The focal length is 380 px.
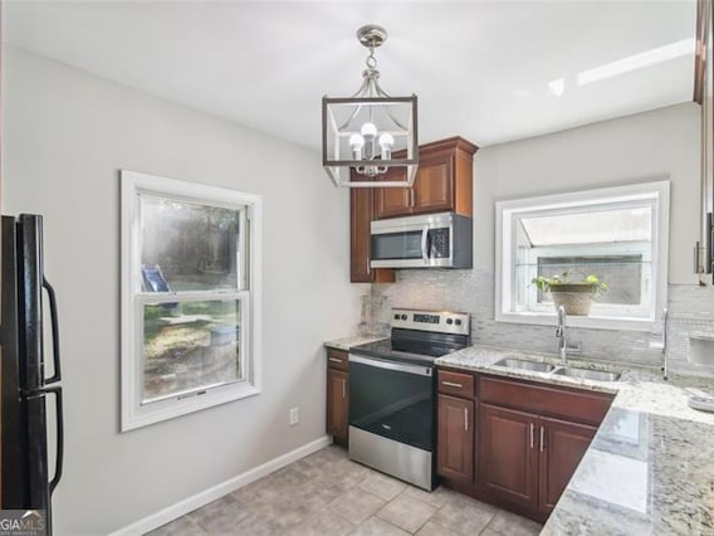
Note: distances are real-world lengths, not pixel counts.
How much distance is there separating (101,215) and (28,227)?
97 centimetres

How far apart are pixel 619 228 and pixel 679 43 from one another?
1.26 m

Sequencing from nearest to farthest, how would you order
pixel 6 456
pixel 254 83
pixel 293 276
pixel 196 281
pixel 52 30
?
pixel 6 456 < pixel 52 30 < pixel 254 83 < pixel 196 281 < pixel 293 276

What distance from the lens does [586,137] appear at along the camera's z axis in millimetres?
2599

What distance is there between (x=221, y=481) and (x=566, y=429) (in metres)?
2.21

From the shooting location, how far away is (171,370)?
8.00ft

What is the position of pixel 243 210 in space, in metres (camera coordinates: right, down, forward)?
(-0.83, -0.42, 2.81)

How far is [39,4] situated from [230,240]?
60.1 inches

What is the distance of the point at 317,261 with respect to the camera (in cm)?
330

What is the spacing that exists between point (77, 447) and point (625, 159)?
11.9ft

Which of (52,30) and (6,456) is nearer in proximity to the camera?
(6,456)

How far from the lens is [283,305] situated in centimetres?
301

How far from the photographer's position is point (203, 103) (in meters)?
2.40

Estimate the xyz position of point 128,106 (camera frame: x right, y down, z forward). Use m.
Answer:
(-1.28, -0.91, 2.19)

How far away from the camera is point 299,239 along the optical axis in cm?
315

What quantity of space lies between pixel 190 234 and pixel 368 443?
200 cm

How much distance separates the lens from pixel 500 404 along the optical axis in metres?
2.35

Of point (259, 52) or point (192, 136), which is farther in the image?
point (192, 136)

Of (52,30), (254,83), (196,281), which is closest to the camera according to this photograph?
(52,30)

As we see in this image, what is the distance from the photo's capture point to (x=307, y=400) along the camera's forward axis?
3.19 m

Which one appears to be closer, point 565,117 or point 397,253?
point 565,117

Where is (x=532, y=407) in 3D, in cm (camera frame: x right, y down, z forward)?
(105, 83, 223)

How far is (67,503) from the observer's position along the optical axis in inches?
76.2
